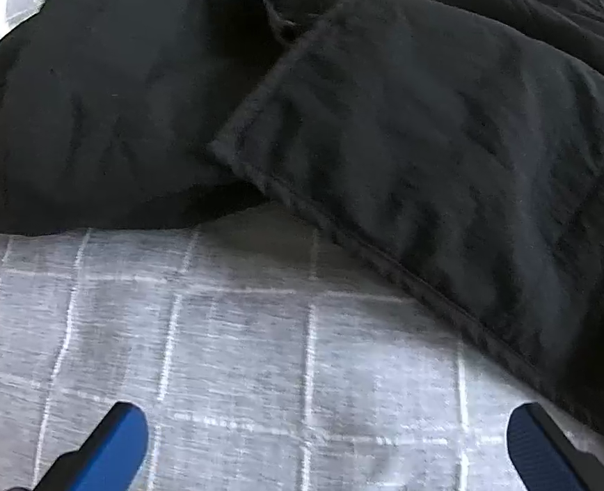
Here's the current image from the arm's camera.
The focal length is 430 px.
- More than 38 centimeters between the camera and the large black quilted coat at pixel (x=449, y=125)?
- No
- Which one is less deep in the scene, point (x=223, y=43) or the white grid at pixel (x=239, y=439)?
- The white grid at pixel (x=239, y=439)
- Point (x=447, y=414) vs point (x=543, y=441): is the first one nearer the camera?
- No
